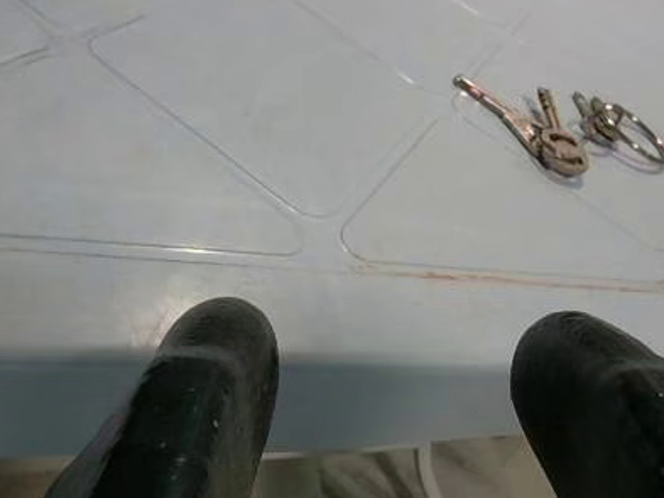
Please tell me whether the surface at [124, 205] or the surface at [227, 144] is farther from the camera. the surface at [227, 144]
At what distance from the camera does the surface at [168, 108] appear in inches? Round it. approx. 9 inches
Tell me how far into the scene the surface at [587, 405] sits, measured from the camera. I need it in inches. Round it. approx. 3 inches
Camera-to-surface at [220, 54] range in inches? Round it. approx. 10 inches
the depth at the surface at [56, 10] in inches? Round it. approx. 10 inches
